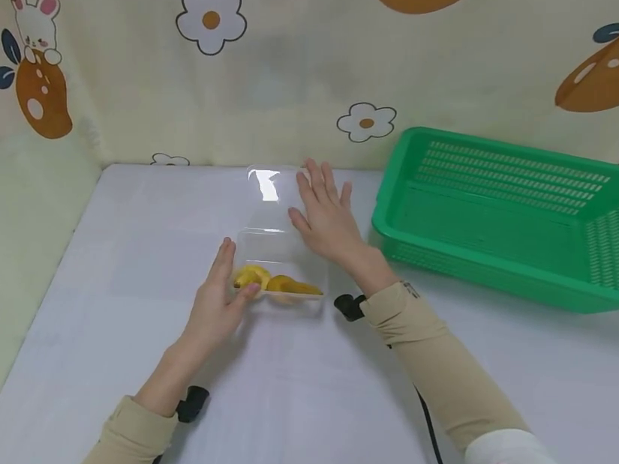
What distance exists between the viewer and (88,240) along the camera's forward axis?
1.818 ft

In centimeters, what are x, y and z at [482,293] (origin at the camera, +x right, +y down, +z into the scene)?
(24.4, 10.0, 58.4)

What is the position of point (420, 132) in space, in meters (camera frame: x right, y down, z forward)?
(0.179, -0.182, 0.652)

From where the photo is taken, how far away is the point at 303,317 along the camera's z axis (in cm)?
52.3

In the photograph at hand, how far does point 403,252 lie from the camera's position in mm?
559

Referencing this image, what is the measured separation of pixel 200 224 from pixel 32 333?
0.302m

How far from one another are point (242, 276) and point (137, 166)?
1.298 feet

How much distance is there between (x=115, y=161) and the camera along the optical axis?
68.8 cm

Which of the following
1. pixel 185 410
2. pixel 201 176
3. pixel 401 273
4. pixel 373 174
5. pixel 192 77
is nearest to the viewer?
pixel 185 410

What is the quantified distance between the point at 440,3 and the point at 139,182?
0.541 metres

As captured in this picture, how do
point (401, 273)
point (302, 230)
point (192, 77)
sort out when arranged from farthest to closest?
point (401, 273) → point (192, 77) → point (302, 230)

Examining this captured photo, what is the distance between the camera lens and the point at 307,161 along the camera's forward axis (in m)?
0.541

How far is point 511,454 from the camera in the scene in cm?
30.7

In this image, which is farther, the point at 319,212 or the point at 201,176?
the point at 201,176

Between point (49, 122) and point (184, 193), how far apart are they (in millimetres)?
242

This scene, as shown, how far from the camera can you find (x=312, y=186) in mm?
517

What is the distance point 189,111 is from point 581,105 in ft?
1.940

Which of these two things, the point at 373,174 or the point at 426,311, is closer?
the point at 426,311

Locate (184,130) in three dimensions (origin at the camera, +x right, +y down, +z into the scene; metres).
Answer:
(-0.219, -0.201, 0.625)

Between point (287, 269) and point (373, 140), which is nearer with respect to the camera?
point (287, 269)

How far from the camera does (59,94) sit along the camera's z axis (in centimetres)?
50.6

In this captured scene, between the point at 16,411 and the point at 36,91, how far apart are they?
463mm

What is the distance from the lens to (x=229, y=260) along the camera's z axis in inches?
17.54
